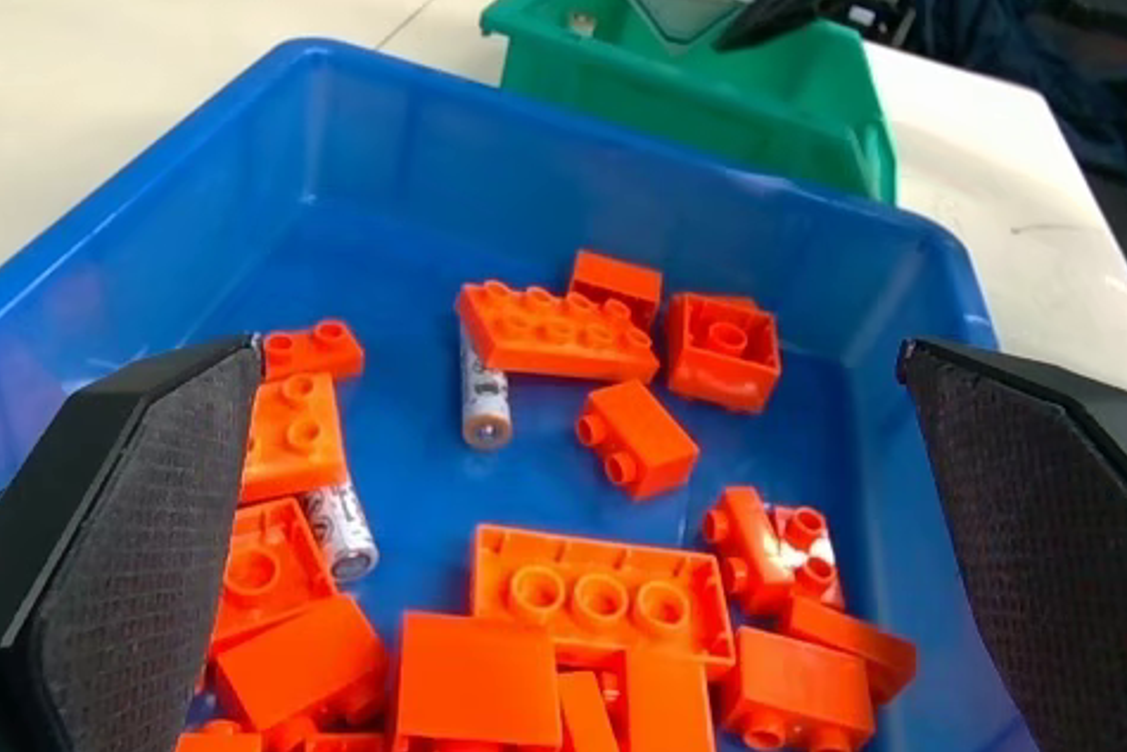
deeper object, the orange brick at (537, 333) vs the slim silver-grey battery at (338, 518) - The orange brick
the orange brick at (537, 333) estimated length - 6.0 cm
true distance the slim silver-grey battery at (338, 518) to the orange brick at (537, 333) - 8.9 cm
